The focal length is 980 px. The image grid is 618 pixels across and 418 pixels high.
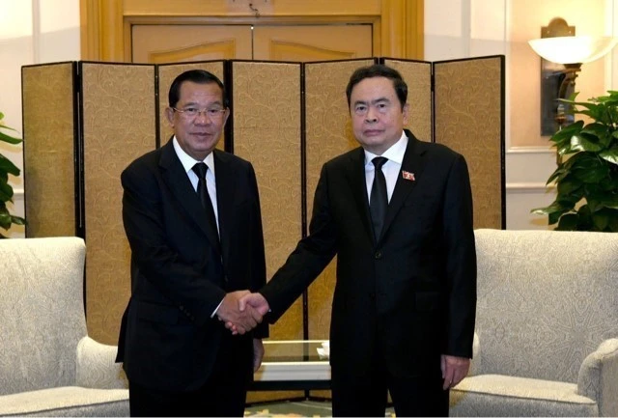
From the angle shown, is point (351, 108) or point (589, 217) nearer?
point (351, 108)

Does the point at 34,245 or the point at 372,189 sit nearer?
the point at 372,189

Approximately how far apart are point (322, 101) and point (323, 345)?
4.41 ft

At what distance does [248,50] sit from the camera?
6578 mm

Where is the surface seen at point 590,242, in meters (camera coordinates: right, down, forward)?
(1.13, 0.14, 3.94)

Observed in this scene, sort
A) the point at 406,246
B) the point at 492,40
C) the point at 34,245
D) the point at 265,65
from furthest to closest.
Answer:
the point at 492,40 → the point at 265,65 → the point at 34,245 → the point at 406,246

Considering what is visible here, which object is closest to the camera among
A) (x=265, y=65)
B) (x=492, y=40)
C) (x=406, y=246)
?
(x=406, y=246)

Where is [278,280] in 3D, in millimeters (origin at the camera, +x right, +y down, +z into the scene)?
(-94, 221, 3047)

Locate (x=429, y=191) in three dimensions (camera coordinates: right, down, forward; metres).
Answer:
(0.33, -0.05, 2.74)

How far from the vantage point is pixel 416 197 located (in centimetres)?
274

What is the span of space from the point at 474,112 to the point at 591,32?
1694 mm

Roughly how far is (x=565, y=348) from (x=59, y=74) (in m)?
2.89

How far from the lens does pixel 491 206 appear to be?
5.16 metres

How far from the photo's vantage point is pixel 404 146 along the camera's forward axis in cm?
284

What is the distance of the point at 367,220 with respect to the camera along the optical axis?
9.07 feet

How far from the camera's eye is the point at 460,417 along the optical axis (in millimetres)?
3656

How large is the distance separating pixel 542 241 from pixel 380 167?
4.84 feet

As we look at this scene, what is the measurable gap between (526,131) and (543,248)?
2544 millimetres

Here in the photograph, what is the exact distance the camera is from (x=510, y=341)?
402 centimetres

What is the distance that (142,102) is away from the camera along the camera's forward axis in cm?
513

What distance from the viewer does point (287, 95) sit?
5098 millimetres

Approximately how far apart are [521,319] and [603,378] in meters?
0.60
